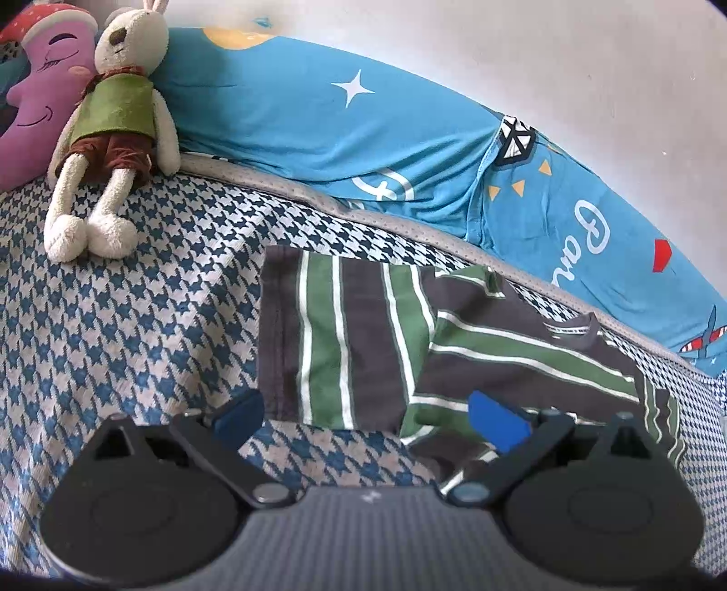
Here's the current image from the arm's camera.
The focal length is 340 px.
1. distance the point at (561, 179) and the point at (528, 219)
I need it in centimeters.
The distance is about 7.2 centimeters.
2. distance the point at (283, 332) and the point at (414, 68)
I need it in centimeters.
The distance is about 37.1 centimeters.
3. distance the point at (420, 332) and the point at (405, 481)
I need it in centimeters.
The distance is about 12.0 centimeters.
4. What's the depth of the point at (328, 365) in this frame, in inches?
Close to 9.3 inches.
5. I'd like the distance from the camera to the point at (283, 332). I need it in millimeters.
The camera is 236 millimeters from the point at (283, 332).
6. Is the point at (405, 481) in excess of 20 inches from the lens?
No
